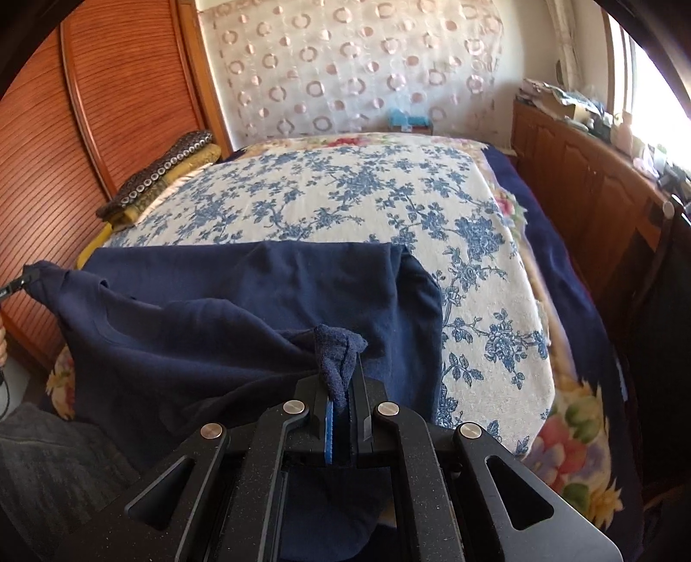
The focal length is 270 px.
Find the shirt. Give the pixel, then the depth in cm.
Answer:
[242, 311], 15.9 cm

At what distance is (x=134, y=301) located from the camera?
0.197 metres

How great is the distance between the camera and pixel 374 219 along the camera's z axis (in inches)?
10.47

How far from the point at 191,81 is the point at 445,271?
61.88 inches

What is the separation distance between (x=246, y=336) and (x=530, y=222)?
83.9cm

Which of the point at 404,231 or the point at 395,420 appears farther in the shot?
the point at 404,231

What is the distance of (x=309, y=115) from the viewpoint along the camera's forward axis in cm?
185.2

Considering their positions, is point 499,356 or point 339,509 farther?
point 499,356

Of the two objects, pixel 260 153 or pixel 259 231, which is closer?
pixel 259 231

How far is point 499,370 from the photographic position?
140mm

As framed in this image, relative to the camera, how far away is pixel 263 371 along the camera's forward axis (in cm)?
13.9

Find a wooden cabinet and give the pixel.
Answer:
(583,186)

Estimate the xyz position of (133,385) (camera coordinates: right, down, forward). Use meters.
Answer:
(-0.143, 0.070, 0.136)

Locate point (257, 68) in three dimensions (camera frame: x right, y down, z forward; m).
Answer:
(-0.661, -1.778, 1.562)

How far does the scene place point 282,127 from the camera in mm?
1963

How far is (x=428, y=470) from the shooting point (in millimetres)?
50

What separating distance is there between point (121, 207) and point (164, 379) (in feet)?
1.363

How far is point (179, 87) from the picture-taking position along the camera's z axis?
88.2cm

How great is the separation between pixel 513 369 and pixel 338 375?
0.120m
